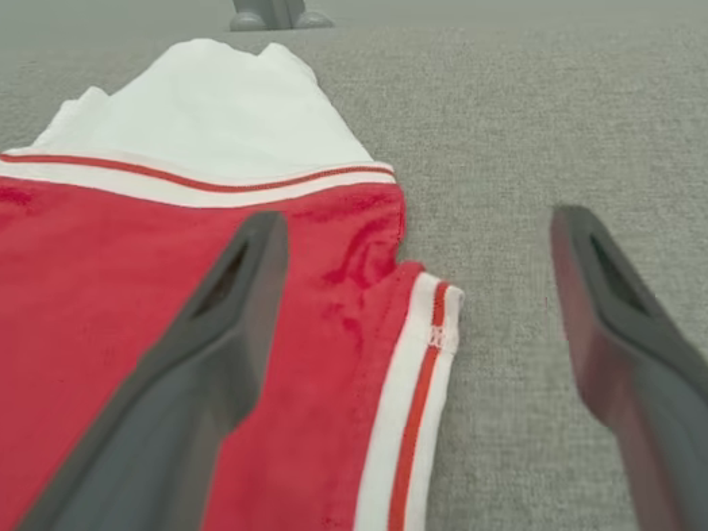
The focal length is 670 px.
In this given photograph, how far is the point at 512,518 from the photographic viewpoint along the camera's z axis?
0.527 ft

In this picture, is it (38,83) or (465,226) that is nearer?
(465,226)

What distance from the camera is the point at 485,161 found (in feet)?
0.812

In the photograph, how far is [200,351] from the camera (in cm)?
8.2

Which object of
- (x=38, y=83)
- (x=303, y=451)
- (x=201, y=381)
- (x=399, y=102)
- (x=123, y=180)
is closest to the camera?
(x=201, y=381)

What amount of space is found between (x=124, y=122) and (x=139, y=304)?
9.1 centimetres

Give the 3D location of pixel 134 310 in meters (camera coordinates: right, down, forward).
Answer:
(-0.066, 0.013, 0.208)

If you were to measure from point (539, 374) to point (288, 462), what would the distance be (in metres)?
0.070

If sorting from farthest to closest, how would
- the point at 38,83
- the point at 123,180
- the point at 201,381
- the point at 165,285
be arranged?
the point at 38,83 → the point at 123,180 → the point at 165,285 → the point at 201,381

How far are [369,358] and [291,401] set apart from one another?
23mm

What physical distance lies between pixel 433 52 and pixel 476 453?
210mm

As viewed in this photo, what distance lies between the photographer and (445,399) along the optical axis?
18.2 cm

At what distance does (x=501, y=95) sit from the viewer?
28.0 cm

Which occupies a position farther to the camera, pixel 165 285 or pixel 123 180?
pixel 123 180

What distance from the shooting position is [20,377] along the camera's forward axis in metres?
0.197

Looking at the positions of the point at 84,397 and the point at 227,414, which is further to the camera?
the point at 84,397

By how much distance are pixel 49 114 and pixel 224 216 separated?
138mm

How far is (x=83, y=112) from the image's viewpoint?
278mm

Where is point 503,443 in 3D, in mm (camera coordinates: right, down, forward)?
(37, 44, 172)

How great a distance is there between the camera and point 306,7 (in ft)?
2.100

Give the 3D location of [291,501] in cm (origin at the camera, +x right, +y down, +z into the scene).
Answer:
(-1.4, 5.3, 16.0)

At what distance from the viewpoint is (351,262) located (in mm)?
208

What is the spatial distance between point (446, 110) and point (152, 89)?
0.123m
